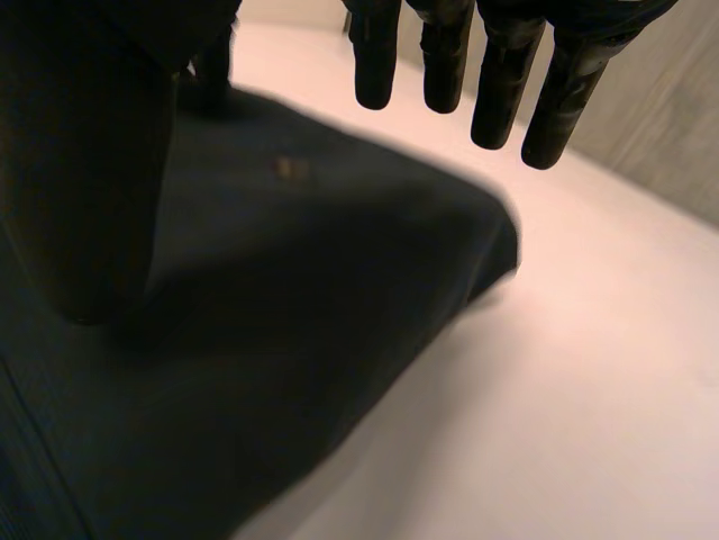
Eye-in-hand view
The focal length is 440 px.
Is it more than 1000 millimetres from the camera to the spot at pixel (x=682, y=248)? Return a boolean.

false

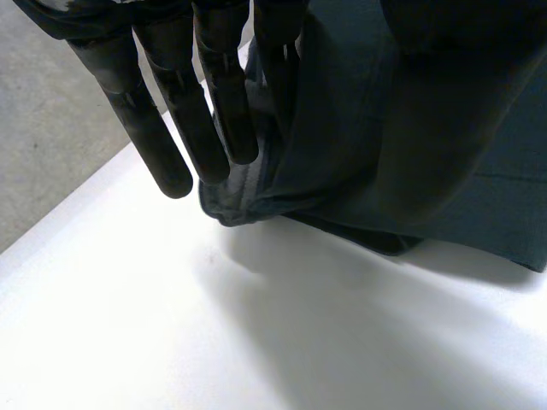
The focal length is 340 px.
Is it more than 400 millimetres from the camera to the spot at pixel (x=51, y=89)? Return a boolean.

true

